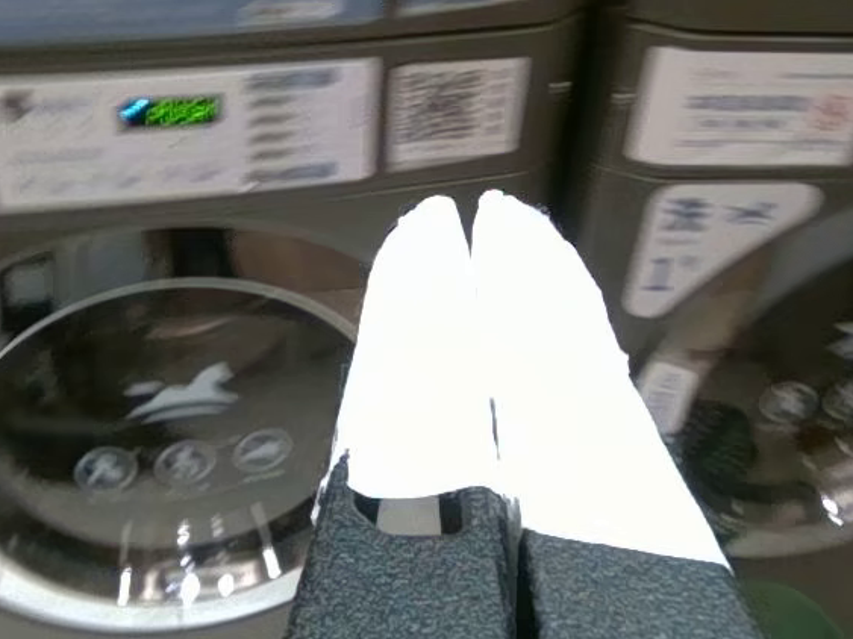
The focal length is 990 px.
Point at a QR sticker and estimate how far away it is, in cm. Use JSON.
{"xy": [453, 99], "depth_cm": 77.3}
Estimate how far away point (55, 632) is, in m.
1.079
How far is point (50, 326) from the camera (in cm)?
82.6
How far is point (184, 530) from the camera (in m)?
1.036
